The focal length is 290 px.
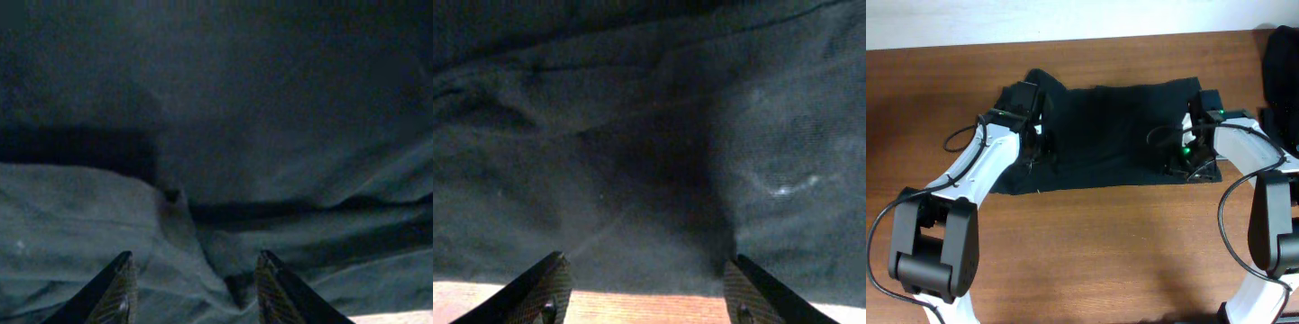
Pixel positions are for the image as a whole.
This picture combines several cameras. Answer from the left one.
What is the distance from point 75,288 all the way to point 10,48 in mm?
103

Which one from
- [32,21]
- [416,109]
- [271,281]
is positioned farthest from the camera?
[416,109]

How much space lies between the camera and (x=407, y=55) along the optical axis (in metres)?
0.153

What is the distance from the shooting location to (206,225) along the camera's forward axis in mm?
144

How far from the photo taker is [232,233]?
0.474 ft

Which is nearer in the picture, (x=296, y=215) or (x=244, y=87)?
(x=244, y=87)

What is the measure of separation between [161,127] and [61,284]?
0.083 m

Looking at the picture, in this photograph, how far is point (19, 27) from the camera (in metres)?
0.108

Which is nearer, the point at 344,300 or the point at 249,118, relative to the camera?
the point at 249,118

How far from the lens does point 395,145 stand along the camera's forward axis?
0.164 m

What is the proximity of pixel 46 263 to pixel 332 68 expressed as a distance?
0.509ft

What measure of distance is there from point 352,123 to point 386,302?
117 millimetres

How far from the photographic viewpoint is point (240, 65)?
0.438 ft

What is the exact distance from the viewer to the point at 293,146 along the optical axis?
14.9 centimetres

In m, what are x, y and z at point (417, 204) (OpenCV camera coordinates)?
(0.115, 0.025, 0.174)

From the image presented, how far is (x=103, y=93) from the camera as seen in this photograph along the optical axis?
0.121 meters

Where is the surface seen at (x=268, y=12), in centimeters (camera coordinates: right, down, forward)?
(2.3, -6.6, 13.0)
